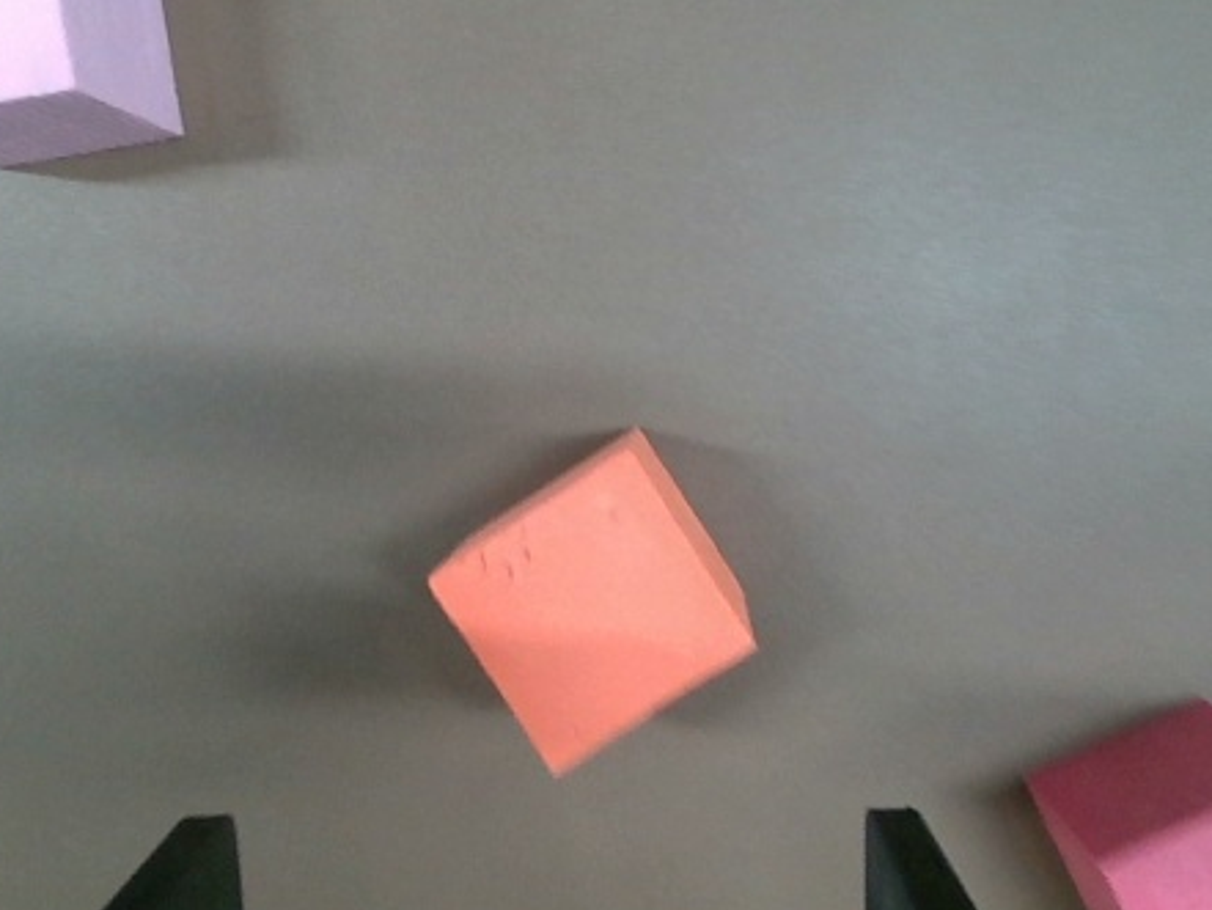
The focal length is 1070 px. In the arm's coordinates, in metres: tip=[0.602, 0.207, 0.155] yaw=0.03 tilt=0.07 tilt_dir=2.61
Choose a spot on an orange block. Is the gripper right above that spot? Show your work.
Orange block: pixel (597, 600)
Where the gripper would land: (601, 648)
Offset right in the picture ≈ -0.002 m
Offset up in the picture ≈ 0.012 m
Picture right, in the arm's axes = (cos(yaw), sin(yaw)) = (cos(0.03), sin(0.03)) = (1.000, 0.030)
Picture up, in the arm's axes = (-sin(yaw), cos(yaw)) = (-0.030, 1.000)
Move = offset right × picture right + offset up × picture up = -0.002 × (1.000, 0.030) + 0.012 × (-0.030, 1.000) = (-0.002, 0.012) m
New position = tip + move = (0.602, 0.207) + (-0.002, 0.012) = (0.600, 0.219) m
Distance to move = √((-0.002)² + 0.012²) = 0.012 m
Lined up (within 0.02 m)? 0.012 < 0.02, so yes
